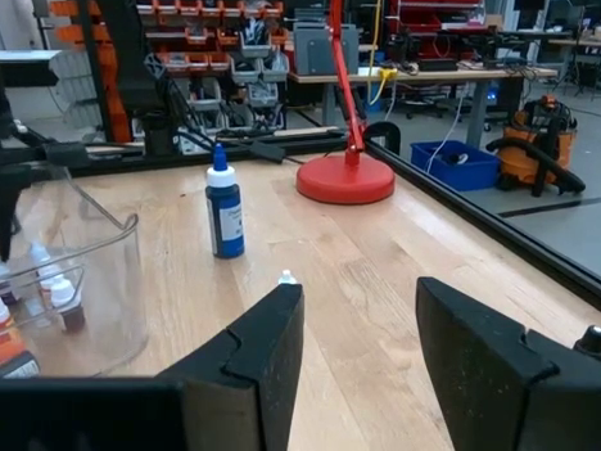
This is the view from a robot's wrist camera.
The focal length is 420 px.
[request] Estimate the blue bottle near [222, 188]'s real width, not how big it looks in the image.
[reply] 0.033 m
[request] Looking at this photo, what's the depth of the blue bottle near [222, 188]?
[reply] 0.419 m
